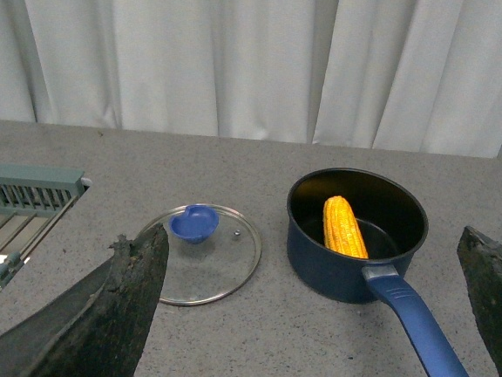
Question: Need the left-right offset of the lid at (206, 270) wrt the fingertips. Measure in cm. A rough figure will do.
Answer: 10 centimeters left

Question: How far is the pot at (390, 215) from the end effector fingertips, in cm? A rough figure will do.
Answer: about 41 centimeters

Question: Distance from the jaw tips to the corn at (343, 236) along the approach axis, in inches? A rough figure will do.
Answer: about 9 inches

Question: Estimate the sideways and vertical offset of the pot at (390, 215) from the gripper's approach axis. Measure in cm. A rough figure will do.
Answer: 15 centimeters right, 22 centimeters down

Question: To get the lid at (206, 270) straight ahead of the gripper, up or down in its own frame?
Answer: down

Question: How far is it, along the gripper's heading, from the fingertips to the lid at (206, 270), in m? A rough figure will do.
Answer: about 0.24 meters

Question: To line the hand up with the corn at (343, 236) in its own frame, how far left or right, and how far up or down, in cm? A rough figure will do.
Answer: 7 centimeters right, 20 centimeters down

